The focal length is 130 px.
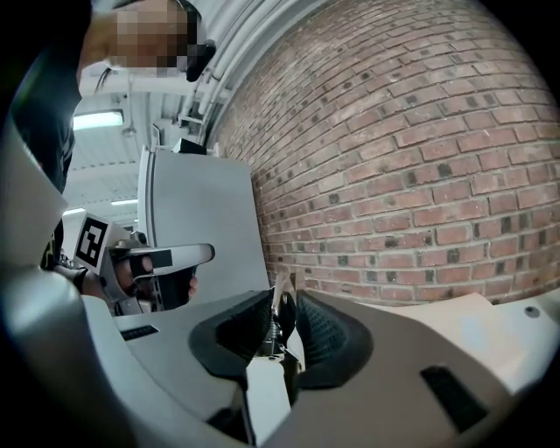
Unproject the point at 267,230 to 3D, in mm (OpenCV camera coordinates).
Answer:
(-92, 36, 816)

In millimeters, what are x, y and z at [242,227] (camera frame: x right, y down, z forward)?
(-207, 12, 683)

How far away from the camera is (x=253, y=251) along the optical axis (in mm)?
708

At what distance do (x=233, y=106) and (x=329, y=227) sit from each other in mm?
1545

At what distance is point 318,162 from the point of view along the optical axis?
1.667 feet

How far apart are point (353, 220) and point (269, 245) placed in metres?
0.52

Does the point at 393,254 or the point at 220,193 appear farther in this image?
the point at 220,193

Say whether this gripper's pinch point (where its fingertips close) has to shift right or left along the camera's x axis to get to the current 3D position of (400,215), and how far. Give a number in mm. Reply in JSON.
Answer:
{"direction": "right", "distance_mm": 367}

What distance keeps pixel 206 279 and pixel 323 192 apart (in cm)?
63.0

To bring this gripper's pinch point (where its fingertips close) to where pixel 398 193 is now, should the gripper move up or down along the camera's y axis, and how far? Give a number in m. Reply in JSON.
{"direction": "up", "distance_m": 0.147}

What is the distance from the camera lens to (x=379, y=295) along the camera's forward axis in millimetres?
382

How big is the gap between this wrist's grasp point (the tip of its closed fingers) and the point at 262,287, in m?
0.69

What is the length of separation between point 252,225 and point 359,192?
54.1 centimetres

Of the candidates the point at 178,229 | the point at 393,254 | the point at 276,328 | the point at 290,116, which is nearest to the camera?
the point at 276,328

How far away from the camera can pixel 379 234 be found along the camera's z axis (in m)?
0.38

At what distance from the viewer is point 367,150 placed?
1.208 feet

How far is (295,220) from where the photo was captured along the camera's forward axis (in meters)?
0.64

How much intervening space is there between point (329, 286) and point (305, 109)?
2.697 ft

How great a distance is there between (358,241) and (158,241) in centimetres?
76.3

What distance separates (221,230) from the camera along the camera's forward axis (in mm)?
607

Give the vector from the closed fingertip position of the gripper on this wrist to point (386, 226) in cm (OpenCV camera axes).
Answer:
(33.9, -4.9, 25.4)

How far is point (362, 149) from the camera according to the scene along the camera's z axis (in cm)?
37.9

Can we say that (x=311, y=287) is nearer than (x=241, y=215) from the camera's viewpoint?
Yes

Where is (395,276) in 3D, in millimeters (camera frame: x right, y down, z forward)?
(373, 172, 345)

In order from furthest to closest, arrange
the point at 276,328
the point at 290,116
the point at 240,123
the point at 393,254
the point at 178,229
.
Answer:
the point at 240,123
the point at 290,116
the point at 178,229
the point at 393,254
the point at 276,328

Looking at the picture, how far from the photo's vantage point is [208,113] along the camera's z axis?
1192 millimetres

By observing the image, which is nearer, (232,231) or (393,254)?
(393,254)
